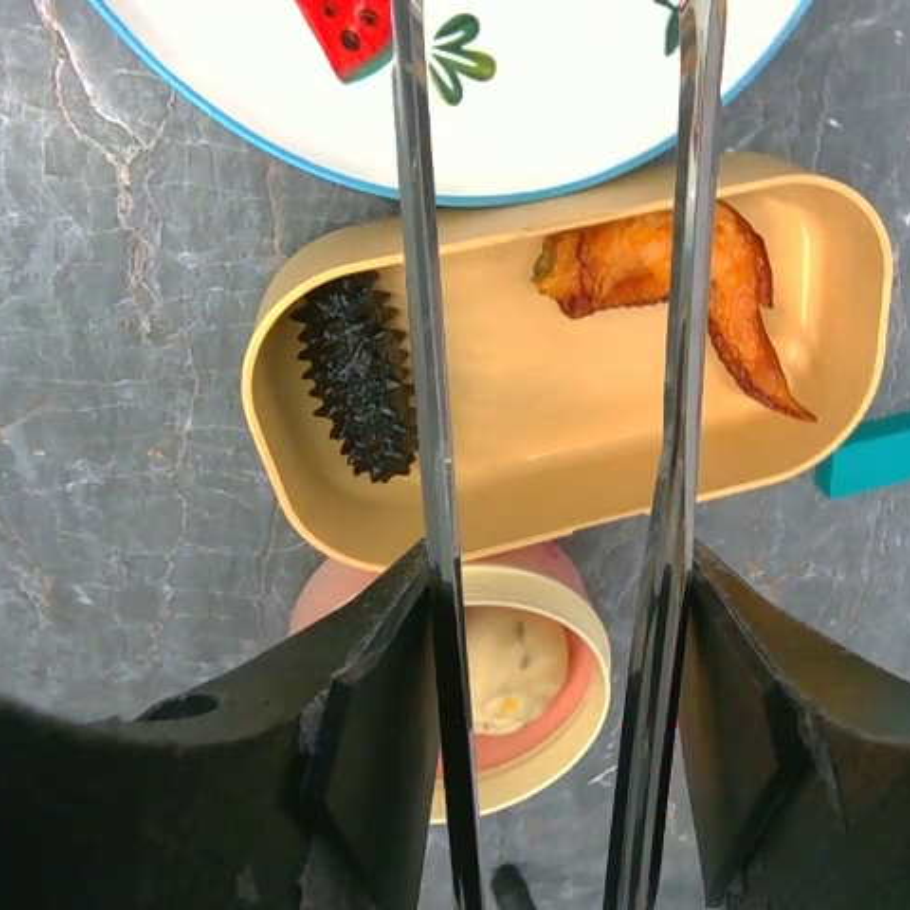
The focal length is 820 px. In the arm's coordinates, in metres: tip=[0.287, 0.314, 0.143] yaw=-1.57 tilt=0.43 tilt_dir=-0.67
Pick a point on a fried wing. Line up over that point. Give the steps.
Fried wing: at (603, 270)
Where the gripper would land: (450, 300)
Offset right in the picture ≈ 0.042 m
Offset up in the picture ≈ 0.014 m
Picture right, in the arm's axes = (cos(yaw), sin(yaw)) = (cos(-1.57), sin(-1.57)) = (0.001, -1.000)
Picture up, in the arm's axes = (-sin(yaw), cos(yaw)) = (1.000, 0.001)
Move = offset right · picture right + offset up · picture up = 0.042 · (0.001, -1.000) + 0.014 · (1.000, 0.001) = (0.014, -0.042) m
New position = tip + move = (0.287, 0.314) + (0.014, -0.042) = (0.301, 0.272) m
Length of the move = √(0.014² + (-0.042)²) = 0.044 m
Lined up already (within 0.02 m)? 0.044 ≥ 0.02, so no
